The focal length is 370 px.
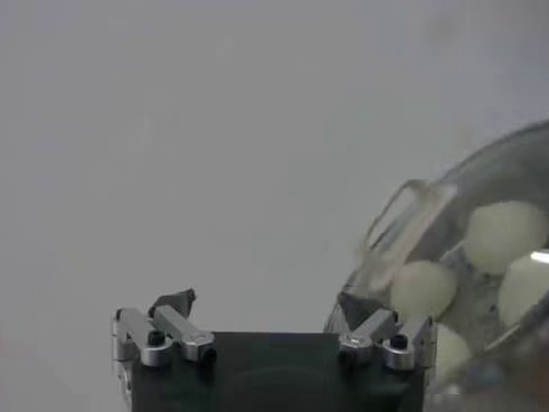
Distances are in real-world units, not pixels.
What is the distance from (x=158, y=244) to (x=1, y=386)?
1.128 ft

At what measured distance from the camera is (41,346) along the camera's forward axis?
23.32 inches

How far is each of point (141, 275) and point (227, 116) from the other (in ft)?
1.066

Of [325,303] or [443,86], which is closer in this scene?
[325,303]

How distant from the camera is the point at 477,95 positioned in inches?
28.96

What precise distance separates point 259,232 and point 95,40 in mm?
467

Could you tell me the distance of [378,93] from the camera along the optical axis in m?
0.713

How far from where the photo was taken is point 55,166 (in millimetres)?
633

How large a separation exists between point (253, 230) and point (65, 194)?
34.0 cm

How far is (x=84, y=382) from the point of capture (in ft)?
1.948

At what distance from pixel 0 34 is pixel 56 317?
516 mm

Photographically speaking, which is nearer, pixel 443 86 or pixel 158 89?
pixel 158 89

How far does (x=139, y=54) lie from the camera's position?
0.671 metres

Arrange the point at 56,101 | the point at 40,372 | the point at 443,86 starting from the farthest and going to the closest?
the point at 443,86, the point at 56,101, the point at 40,372

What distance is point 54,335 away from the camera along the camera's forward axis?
59.7 centimetres

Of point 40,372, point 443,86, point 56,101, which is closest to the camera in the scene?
point 40,372

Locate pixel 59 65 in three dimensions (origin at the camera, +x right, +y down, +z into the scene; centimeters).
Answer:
(-39.5, -25.8, 64.9)

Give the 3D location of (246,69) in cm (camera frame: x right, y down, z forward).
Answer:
(-5.4, -25.6, 69.4)

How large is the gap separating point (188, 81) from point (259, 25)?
17.7 centimetres

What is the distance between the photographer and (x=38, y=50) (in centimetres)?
64.3

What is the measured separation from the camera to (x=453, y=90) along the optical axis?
2.397ft

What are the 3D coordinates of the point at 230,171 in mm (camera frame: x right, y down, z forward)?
(-81, -62, 669)

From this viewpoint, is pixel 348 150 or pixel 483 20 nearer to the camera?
pixel 348 150
